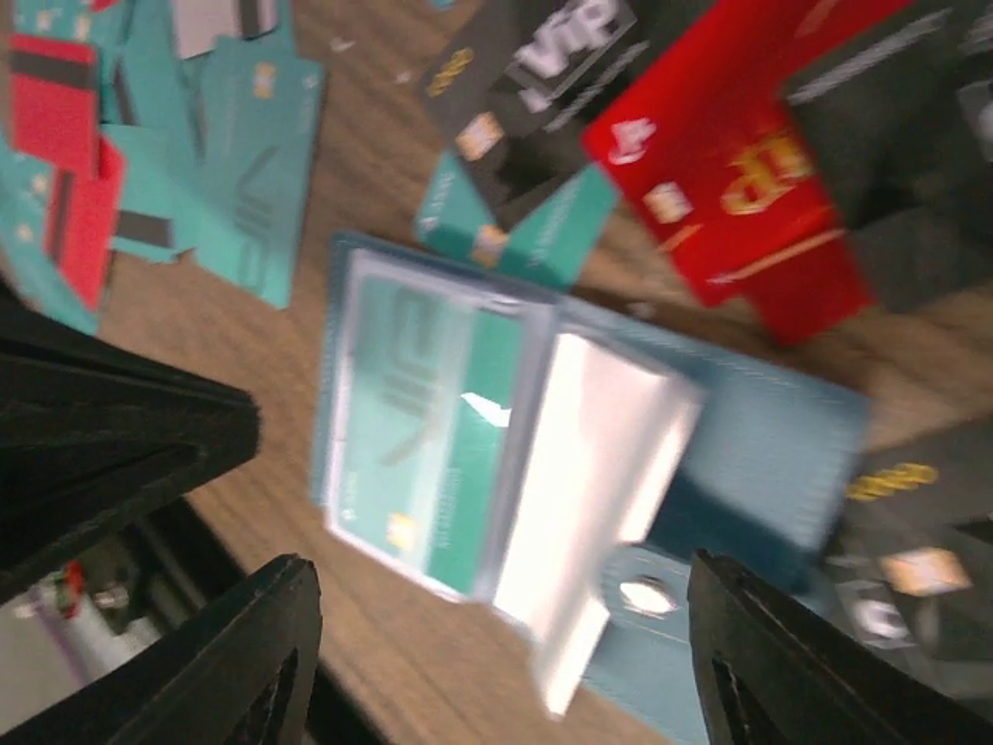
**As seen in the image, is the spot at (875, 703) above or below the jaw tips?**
Below.

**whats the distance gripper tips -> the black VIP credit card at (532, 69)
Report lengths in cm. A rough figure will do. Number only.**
13

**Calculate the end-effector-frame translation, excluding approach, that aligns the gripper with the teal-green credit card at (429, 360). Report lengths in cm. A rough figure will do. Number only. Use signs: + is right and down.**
-2, 0

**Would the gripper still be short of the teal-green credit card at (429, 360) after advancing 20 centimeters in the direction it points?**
No.

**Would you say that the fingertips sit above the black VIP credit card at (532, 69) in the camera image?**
No.

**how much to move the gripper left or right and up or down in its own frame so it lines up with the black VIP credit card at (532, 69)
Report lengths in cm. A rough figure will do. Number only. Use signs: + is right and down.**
1, -8

